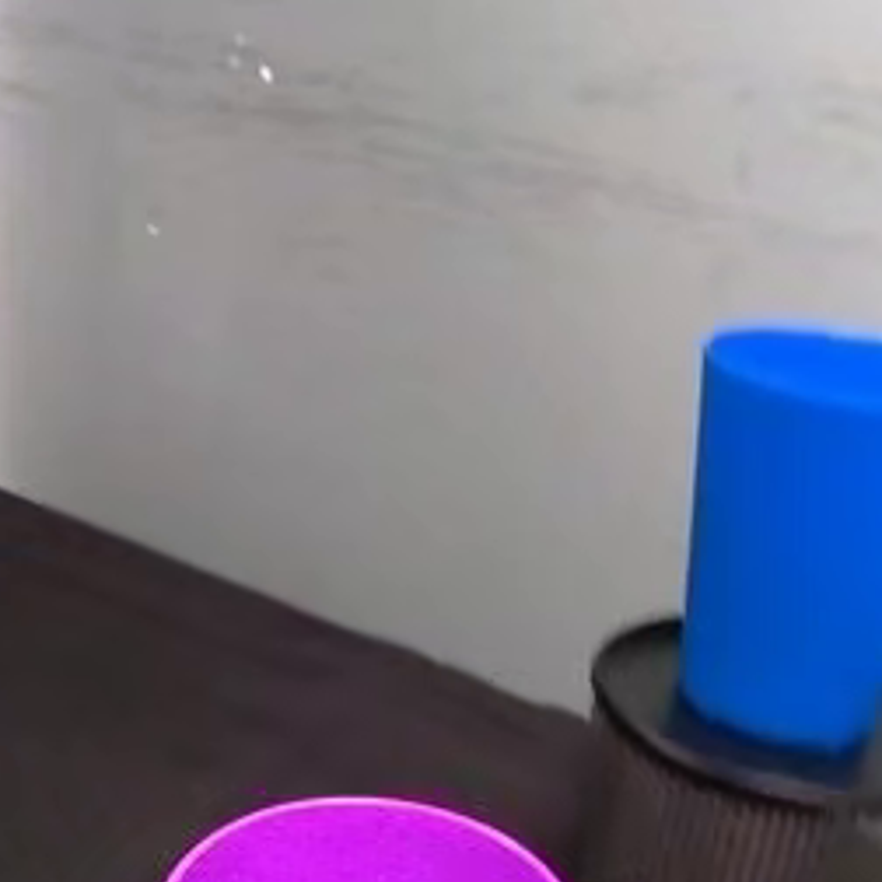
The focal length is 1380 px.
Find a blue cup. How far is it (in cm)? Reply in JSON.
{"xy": [845, 442], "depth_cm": 26.9}
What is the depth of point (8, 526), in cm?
61.4
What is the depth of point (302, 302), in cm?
87.7
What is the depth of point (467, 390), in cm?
82.2
